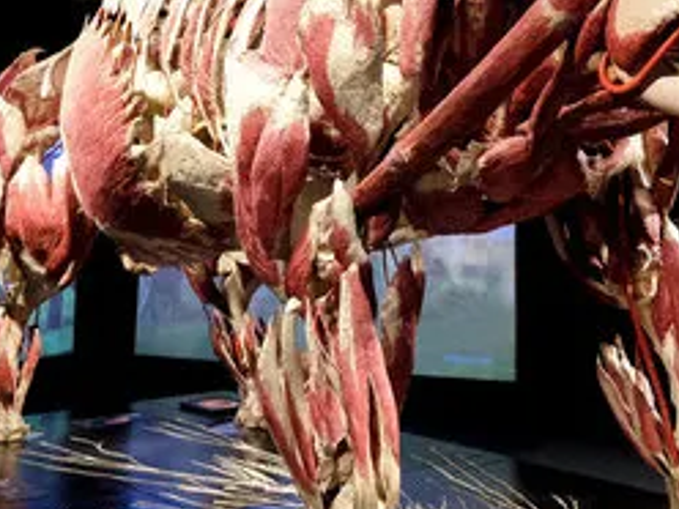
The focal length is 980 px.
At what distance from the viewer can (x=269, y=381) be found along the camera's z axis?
101 inches

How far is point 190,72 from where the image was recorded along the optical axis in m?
3.11

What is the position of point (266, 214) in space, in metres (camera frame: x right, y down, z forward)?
(-0.17, -0.10, 2.51)

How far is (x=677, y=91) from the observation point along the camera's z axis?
1761 millimetres

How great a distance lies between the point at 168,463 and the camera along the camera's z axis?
477 cm

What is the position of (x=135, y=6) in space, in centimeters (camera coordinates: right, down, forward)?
(-68, -85, 350)

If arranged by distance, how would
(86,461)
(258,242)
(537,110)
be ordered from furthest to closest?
1. (86,461)
2. (258,242)
3. (537,110)

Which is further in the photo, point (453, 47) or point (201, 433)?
point (201, 433)

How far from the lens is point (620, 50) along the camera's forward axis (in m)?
1.80

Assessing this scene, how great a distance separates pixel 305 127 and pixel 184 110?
832 millimetres

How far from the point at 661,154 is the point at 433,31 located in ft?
2.98

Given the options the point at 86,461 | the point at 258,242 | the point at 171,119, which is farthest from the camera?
the point at 86,461

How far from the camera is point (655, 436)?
114 inches

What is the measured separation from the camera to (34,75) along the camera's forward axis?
187 inches

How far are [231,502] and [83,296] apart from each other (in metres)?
4.92

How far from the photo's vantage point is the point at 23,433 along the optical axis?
5.33 m

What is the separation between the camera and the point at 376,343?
245 cm

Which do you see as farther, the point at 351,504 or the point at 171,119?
the point at 171,119

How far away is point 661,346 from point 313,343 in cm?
109

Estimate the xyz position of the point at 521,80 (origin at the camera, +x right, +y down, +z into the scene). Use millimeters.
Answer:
(385, -370, 2041)

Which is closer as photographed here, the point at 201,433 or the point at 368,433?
the point at 368,433

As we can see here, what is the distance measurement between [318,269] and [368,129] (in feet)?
1.20

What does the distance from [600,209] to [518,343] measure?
3.86 metres
